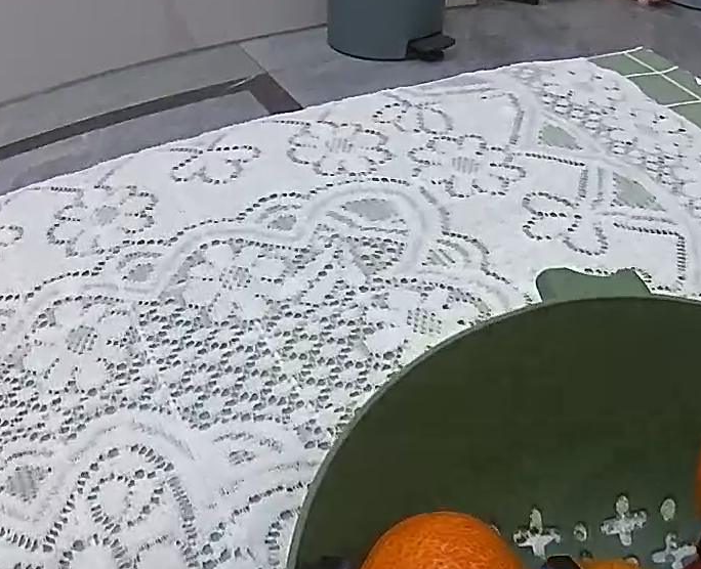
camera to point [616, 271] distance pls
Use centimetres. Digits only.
35.9
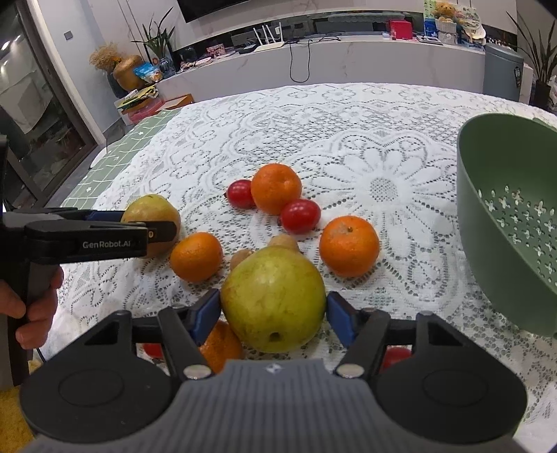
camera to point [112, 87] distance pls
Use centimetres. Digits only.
189.7
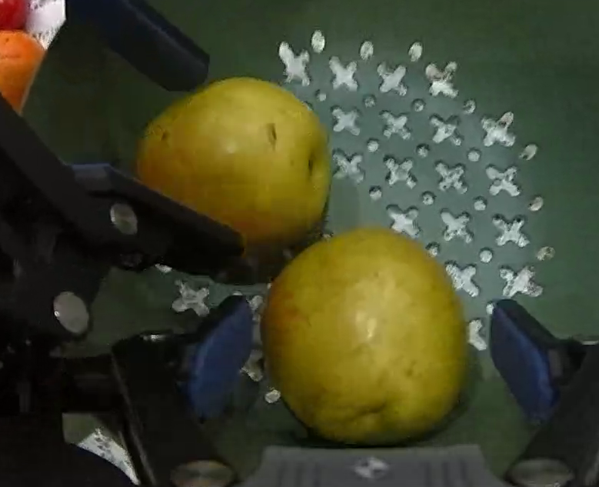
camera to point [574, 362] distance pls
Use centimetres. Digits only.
9.7
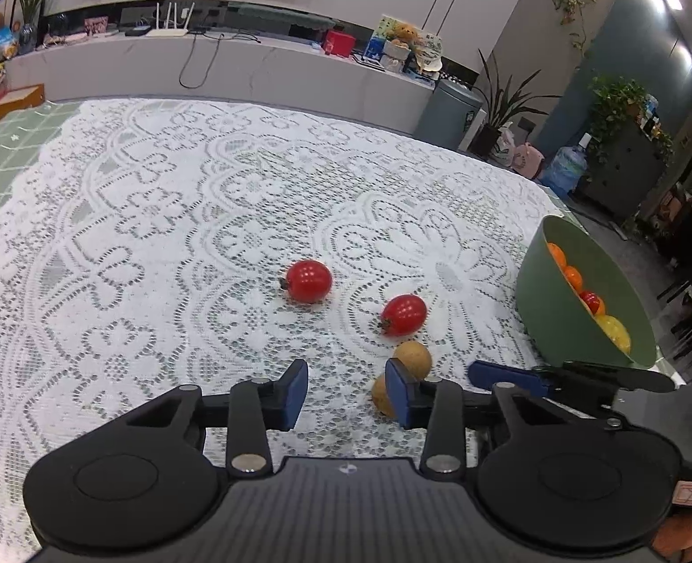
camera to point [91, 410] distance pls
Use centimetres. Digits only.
13.5
